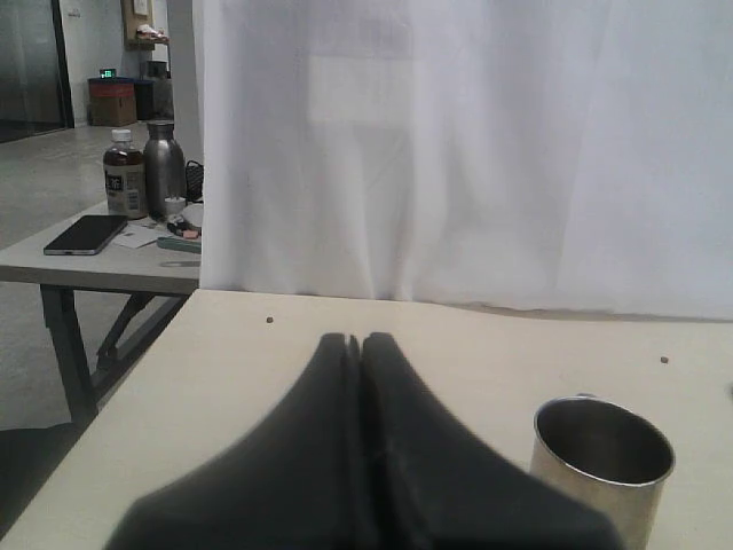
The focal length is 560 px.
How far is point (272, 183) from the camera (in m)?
0.67
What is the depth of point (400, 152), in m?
0.65
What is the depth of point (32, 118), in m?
4.44
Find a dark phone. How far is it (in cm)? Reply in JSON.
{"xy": [85, 240], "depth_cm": 87.9}
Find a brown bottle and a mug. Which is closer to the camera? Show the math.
Brown bottle: pixel (123, 160), depth: about 98.9 cm
Mug: pixel (599, 453), depth: about 40.0 cm
Comparison: 40.0 < 98.9
Closer: mug
